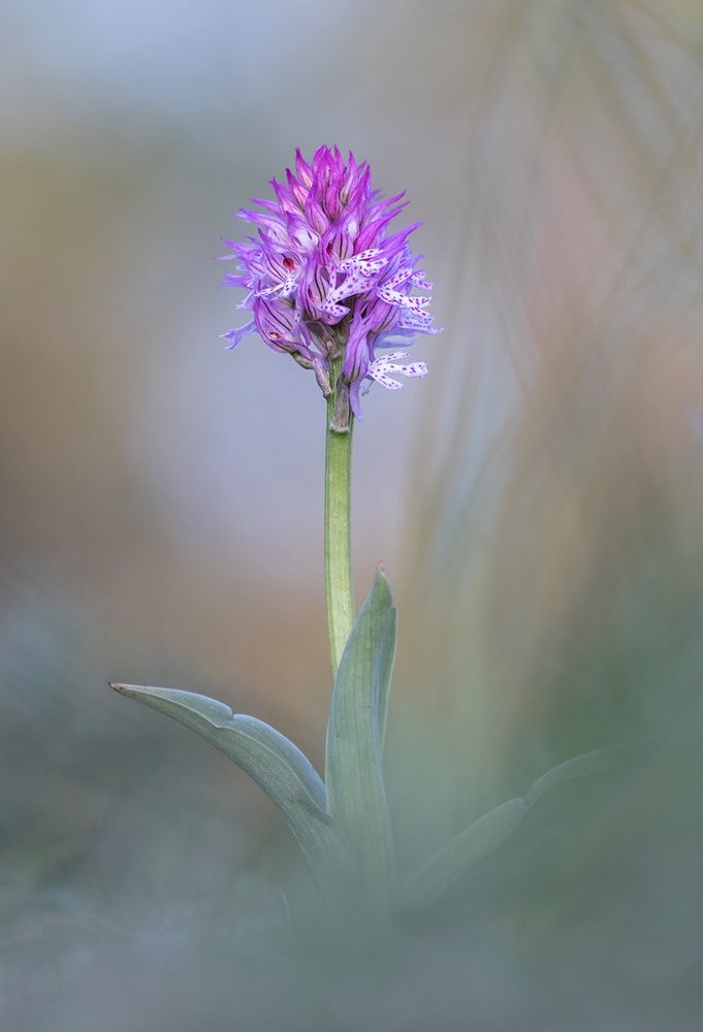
**Question:** Need the closer of point (654, 827) and the basal leaf at (266, 773) to the camera.
**Answer:** point (654, 827)

**Question:** Need the closer of point (633, 544) and point (489, 207) to the camera.
**Answer:** point (633, 544)

**Question:** Could you check if point (217, 726) is closer to the camera than 0.3 m?
**Answer:** yes

**Question:** Please estimate how far point (654, 827) lies from the basal leaf at (266, 773). Give it in metres.
**Answer:** 0.080

**Question:** Measure point (489, 207) to point (217, 726), straight line. Give it in metres.
**Answer:** 0.091

